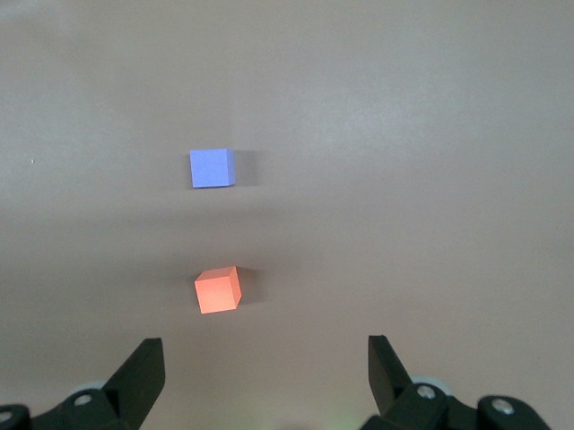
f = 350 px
Could you work out the full three-part move from my fingertips to the blue block at (212, 165) (inches)? Count left and down and forward as positive. -> (4.3, -3.8, 16.2)
